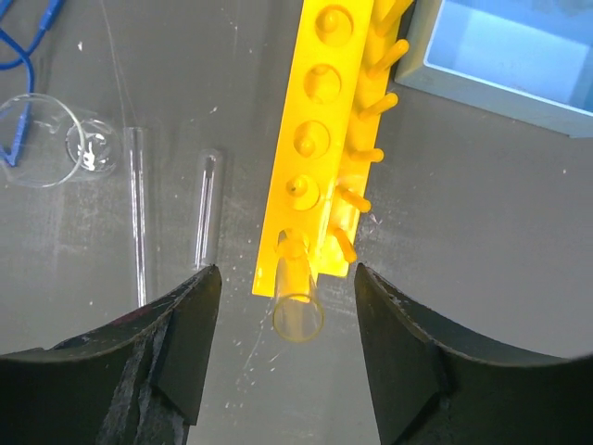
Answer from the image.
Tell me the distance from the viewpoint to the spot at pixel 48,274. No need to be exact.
approximately 31 centimetres
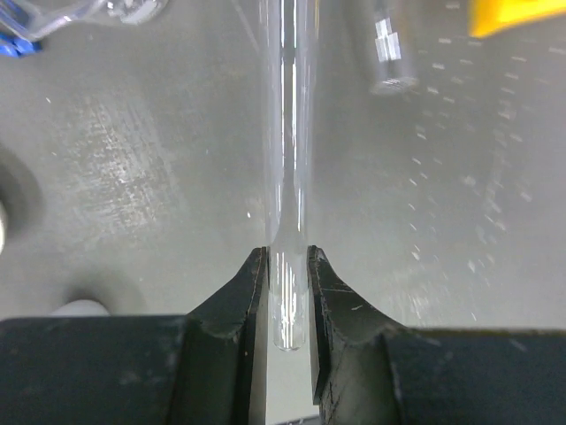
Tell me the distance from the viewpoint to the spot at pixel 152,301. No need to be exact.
approximately 23 centimetres
